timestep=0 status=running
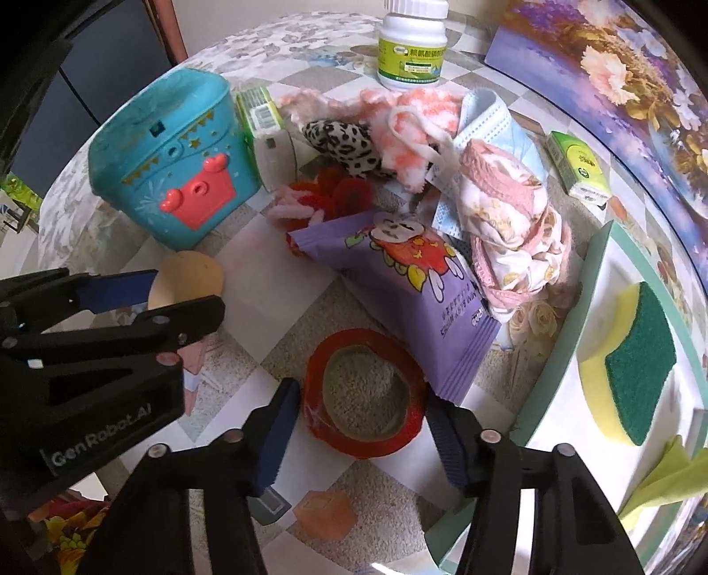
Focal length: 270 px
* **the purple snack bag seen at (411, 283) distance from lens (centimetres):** 9
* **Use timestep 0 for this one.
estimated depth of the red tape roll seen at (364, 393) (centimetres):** 12
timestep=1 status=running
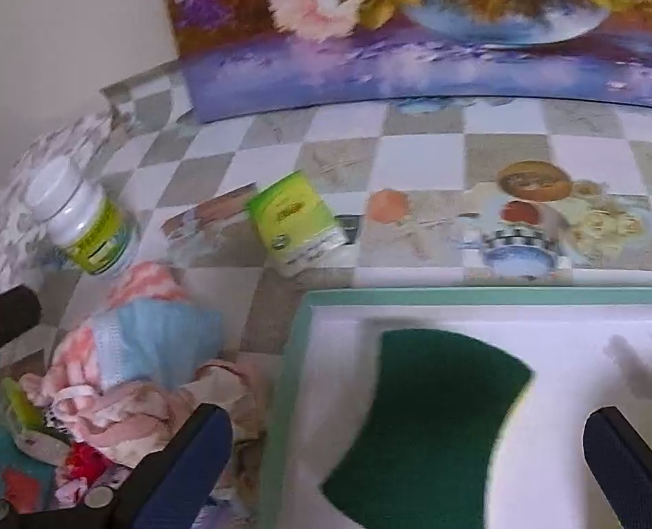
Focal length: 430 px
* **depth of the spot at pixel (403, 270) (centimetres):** 25
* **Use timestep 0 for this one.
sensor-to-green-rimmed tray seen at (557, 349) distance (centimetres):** 12
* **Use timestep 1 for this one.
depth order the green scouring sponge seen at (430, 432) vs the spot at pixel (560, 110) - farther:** spot at pixel (560, 110)
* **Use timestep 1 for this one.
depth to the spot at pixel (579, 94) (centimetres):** 29
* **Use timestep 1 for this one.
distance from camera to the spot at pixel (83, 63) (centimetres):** 51
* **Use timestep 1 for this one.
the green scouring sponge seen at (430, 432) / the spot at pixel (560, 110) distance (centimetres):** 28
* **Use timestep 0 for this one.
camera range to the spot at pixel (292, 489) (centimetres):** 11
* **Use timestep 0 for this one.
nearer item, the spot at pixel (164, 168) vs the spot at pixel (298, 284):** spot at pixel (164, 168)
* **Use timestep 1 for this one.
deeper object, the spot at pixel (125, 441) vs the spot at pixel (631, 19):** spot at pixel (631, 19)
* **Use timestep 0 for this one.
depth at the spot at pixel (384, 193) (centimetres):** 15
